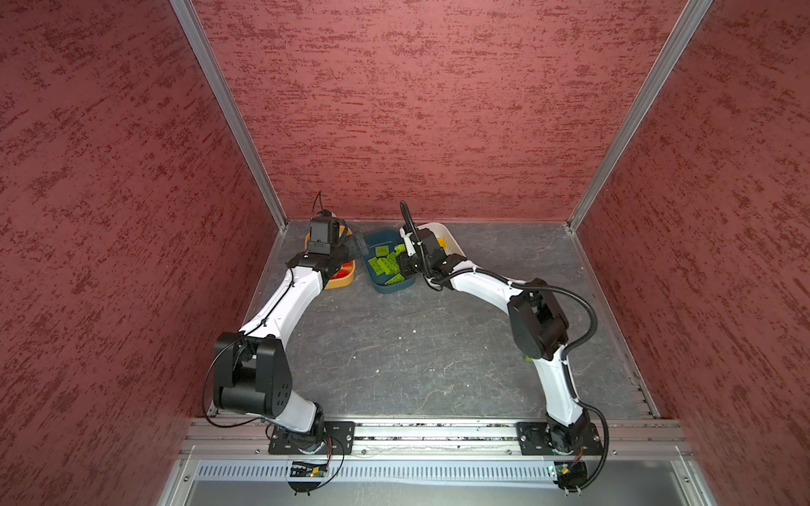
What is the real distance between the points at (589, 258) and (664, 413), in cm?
54.6
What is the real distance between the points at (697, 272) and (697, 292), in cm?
4.8
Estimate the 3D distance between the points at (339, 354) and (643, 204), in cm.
100.4
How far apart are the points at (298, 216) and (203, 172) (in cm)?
45.9
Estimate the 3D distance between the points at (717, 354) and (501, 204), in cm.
74.8
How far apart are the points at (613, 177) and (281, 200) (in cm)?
121.5
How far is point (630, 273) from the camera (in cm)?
96.1
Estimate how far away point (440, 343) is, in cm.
91.6
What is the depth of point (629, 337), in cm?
96.7
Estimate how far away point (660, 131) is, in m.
0.84
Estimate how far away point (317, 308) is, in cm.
98.8
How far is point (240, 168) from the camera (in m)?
0.99
